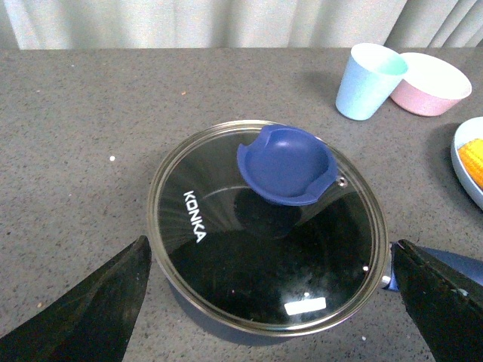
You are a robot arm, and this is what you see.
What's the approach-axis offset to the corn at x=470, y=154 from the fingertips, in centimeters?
25.7 cm
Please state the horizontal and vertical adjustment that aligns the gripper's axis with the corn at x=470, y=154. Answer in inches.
10.7 in to the right; 3.1 in down
